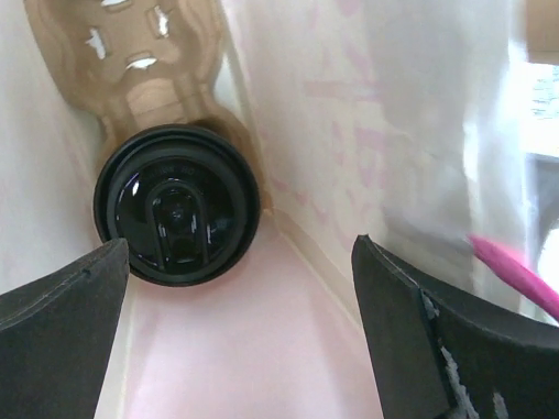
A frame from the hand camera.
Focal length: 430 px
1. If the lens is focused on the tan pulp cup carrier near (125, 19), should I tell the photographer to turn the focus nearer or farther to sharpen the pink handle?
nearer
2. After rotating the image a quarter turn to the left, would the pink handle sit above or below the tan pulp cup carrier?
above
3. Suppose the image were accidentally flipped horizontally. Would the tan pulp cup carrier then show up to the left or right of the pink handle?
right
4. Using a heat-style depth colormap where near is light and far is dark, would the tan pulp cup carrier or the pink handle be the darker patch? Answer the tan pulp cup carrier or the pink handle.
the tan pulp cup carrier
